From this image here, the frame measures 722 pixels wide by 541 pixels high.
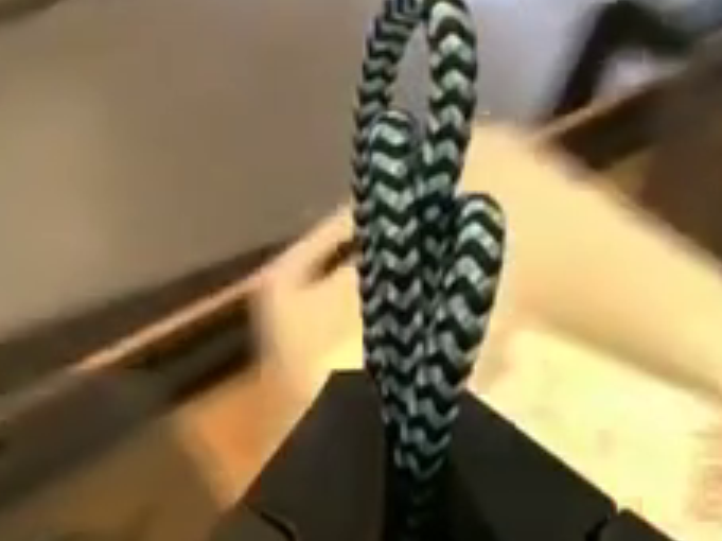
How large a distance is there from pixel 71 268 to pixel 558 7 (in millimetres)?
1194

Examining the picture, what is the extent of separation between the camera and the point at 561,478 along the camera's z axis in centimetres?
8.1

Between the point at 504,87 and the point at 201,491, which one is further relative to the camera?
the point at 504,87

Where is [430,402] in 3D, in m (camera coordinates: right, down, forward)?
(0.006, 0.011, 0.089)

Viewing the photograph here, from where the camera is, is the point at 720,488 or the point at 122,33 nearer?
the point at 720,488

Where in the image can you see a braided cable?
[418,202]

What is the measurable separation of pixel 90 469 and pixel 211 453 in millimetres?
44

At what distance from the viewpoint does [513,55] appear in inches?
80.26

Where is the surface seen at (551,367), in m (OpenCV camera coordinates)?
(0.067, 0.034, 0.378)

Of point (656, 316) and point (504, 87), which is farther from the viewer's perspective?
point (504, 87)

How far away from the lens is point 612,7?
54.8cm

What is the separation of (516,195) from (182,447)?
0.16m

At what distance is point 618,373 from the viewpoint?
0.38 m

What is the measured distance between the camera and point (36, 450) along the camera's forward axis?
34.6 cm

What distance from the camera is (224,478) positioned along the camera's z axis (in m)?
0.37

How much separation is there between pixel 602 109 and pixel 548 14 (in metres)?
1.72

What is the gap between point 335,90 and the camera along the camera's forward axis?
74.35 inches

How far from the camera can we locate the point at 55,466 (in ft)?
1.15
